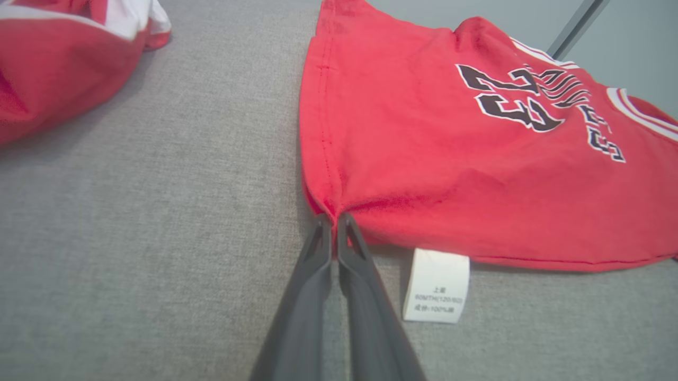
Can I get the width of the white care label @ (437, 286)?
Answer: 3 cm
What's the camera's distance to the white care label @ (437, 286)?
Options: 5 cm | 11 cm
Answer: 11 cm
